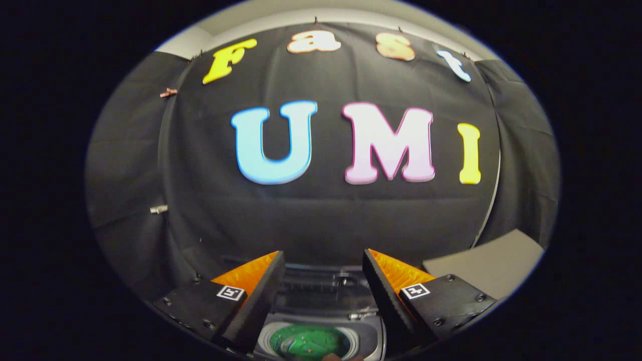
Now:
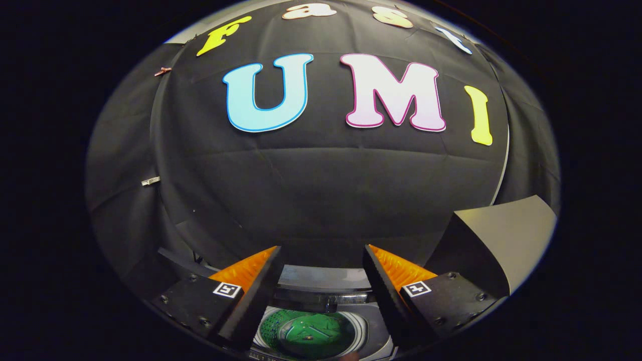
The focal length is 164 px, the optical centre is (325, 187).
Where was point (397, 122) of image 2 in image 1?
[390, 176]
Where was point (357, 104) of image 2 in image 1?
[355, 159]
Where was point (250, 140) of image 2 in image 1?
[259, 188]
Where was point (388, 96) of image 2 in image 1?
[383, 149]
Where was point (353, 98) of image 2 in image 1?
[352, 153]
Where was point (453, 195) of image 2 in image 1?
[438, 235]
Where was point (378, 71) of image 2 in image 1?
[376, 123]
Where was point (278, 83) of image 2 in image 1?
[284, 134]
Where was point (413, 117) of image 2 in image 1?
[404, 169]
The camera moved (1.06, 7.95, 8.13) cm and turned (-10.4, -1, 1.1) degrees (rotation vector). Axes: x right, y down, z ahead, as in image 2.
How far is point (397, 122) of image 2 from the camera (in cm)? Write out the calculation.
Same point in image 1: (390, 176)
Lens distortion: too large to triangulate
Depth by eye ≈ 43.4 cm
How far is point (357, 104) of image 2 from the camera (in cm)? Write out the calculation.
Same point in image 1: (355, 159)
Lens distortion: too large to triangulate
Depth by eye ≈ 41.8 cm
